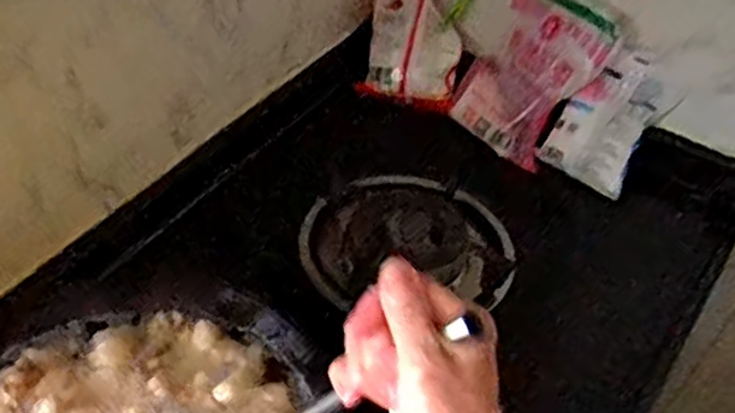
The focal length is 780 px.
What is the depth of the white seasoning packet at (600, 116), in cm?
96.0
